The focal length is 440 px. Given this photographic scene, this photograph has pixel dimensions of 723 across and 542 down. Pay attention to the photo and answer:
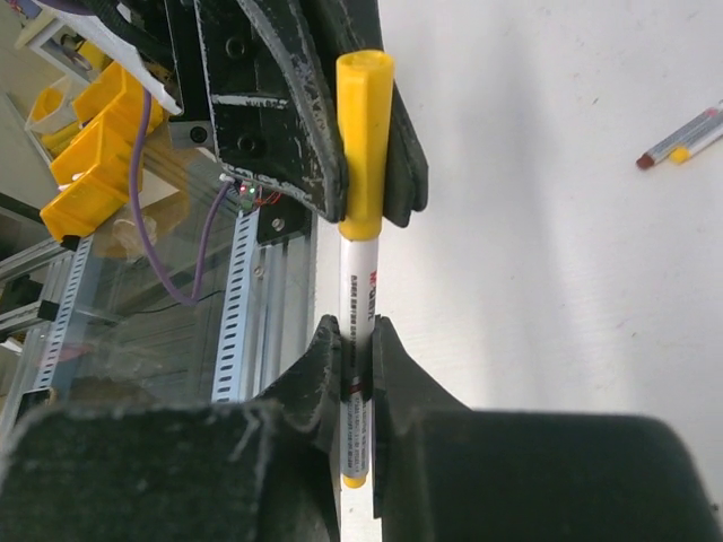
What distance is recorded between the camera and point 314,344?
112mm

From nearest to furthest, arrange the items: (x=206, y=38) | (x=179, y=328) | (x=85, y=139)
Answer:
(x=206, y=38) → (x=179, y=328) → (x=85, y=139)

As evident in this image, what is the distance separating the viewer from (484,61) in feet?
1.412

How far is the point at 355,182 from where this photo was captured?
10.0 cm

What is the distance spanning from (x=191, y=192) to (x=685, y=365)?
0.596m

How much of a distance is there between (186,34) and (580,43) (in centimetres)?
36.1

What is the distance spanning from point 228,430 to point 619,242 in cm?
33.3

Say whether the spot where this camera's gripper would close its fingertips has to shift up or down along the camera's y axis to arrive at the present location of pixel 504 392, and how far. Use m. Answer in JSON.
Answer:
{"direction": "down", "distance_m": 0.065}

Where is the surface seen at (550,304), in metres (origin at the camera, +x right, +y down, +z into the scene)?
(0.134, 0.022, 0.313)

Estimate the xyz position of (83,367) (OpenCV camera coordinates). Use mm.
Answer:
(-385, 128, 597)

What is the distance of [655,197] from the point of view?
0.304 m

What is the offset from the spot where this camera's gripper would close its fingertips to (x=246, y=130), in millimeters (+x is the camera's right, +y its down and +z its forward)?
(-38, -67, 1)

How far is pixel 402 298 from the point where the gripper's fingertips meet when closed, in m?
0.230

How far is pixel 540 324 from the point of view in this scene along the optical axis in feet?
1.021

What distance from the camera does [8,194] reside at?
2171mm

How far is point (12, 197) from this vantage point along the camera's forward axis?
2.185 meters

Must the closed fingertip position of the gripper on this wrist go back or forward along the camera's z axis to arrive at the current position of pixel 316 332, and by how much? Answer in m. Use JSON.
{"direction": "back", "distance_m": 0.023}

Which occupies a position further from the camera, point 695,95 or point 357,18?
point 695,95

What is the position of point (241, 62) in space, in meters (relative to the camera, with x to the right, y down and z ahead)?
(-0.040, -0.069, 0.143)

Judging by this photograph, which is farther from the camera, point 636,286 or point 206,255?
point 206,255

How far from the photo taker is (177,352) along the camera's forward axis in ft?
1.667

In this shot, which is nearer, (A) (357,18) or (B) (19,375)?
(A) (357,18)

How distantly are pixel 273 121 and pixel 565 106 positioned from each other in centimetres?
31.6

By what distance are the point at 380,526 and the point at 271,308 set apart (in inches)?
15.16

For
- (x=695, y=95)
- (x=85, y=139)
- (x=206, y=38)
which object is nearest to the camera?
(x=206, y=38)

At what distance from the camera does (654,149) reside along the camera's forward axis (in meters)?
0.311

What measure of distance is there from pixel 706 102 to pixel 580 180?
0.315 ft
